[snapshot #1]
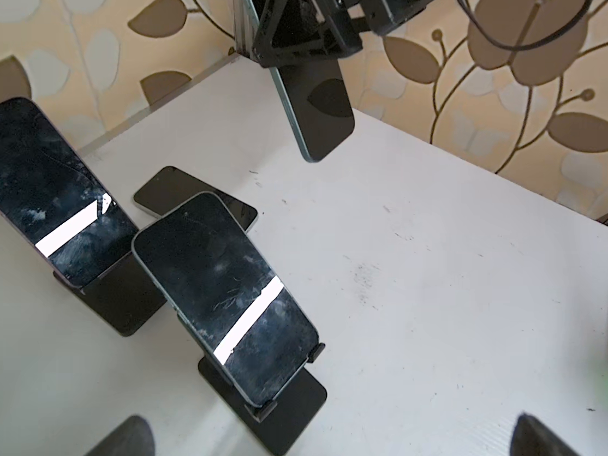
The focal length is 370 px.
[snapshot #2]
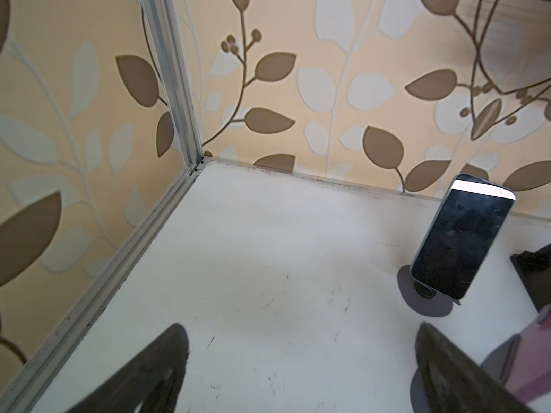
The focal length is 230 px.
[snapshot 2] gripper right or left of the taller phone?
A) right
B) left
B)
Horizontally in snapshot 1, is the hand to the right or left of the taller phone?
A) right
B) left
A)
